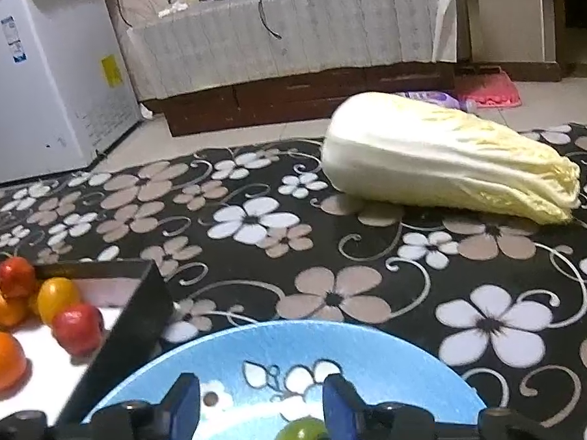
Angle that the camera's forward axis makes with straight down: 58°
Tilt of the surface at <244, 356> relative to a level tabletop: 51°
